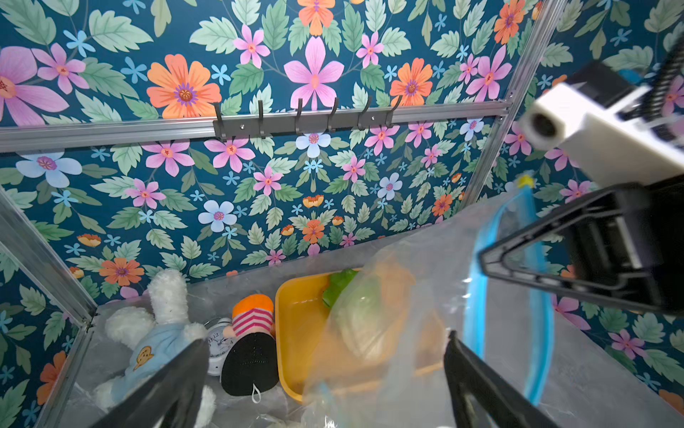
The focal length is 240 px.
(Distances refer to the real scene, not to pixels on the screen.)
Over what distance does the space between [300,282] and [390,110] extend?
44.8 cm

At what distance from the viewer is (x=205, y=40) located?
0.411 metres

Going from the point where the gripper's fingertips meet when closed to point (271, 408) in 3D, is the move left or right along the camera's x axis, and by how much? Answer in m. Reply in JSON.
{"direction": "left", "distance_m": 0.112}

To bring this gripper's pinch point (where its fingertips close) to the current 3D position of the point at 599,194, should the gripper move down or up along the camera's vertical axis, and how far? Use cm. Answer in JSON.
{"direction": "up", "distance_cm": 6.1}

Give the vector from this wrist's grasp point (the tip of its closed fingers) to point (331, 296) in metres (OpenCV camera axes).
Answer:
(0.002, 0.129, 0.465)

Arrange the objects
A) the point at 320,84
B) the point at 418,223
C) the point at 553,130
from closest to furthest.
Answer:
the point at 553,130 < the point at 320,84 < the point at 418,223

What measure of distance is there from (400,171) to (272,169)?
38.1 cm

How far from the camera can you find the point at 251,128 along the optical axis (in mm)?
482

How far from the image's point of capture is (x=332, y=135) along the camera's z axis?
591 mm

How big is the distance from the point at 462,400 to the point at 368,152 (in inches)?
24.25

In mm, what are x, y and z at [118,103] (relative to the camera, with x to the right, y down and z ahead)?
(-370, -183, 415)

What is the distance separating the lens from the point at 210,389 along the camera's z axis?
422 mm

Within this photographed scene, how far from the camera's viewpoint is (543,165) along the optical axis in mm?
652

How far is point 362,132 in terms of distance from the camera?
0.614 metres

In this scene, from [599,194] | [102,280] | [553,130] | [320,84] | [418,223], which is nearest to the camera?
[599,194]

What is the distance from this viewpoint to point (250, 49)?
43.8cm

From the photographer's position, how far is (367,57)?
20.18 inches

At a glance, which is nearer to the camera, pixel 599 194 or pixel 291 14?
pixel 599 194

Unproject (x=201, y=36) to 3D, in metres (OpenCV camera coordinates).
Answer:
(-0.220, -0.285, 0.407)

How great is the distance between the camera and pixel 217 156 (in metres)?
0.522

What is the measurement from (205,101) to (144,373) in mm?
461

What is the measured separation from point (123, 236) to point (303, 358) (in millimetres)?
480

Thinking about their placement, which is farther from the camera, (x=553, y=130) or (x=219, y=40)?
(x=219, y=40)

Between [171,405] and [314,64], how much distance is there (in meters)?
0.537

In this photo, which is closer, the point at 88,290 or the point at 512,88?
the point at 88,290

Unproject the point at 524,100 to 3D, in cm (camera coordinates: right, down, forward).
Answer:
(54.2, -30.0, 66.4)

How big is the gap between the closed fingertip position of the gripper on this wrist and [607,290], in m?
0.158
